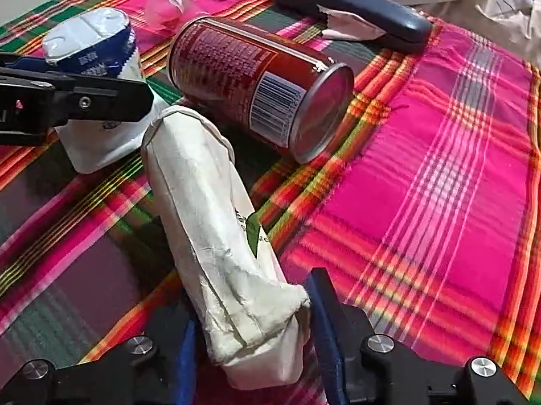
[request] What should the robot do to move the toppled red can at pixel 262,82 to where the crumpled white paper bag at pixel 222,236 is? Give the distances along the camera's left/right, up/down and forward/back. [inches] Positive means right and up and forward.
[reply] (-0.5, -2.2, -1.8)
[request] Considering the gripper fingers open to 0.53 in, is the crumpled white paper bag at pixel 222,236 too wide to fit between them? Yes or no?
[reply] Yes.
